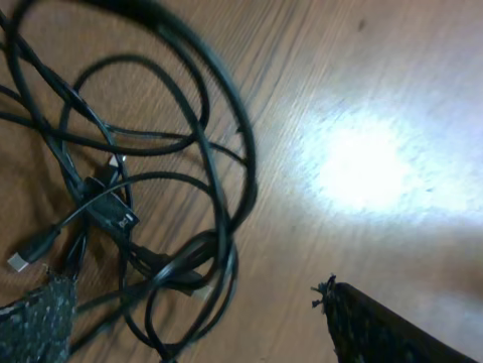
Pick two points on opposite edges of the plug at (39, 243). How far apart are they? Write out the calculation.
True size ≈ 2.9 cm
Endpoints: (13, 267), (57, 229)
Apparent size = √((57 − 13)² + (267 − 229)²) = 58 px
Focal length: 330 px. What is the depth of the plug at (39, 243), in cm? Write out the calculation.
Depth = focal length × true size ÷ apparent size = 330 × 2.9 ÷ 58 = 16.5 cm
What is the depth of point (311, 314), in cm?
21.5
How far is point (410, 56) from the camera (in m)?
0.262
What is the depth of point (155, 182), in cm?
19.4
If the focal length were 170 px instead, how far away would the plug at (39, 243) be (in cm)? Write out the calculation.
Depth = focal length × true size ÷ apparent size = 170 × 2.9 ÷ 58 = 8.5 cm
